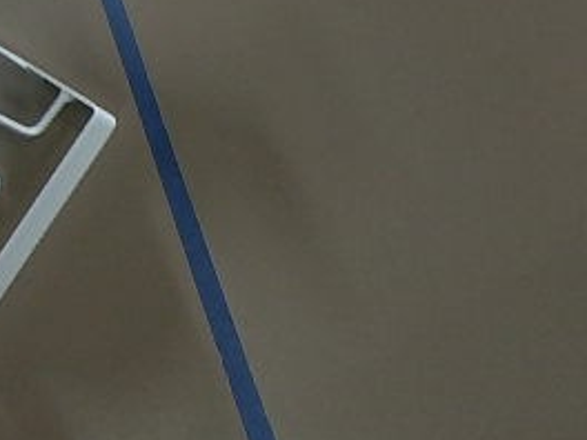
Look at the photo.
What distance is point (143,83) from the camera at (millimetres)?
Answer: 471 mm
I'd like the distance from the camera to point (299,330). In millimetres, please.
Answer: 397 mm
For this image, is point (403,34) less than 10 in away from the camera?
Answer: no
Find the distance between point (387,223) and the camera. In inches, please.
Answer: 16 in
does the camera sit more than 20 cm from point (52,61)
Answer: yes
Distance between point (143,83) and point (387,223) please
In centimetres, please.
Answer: 14 cm
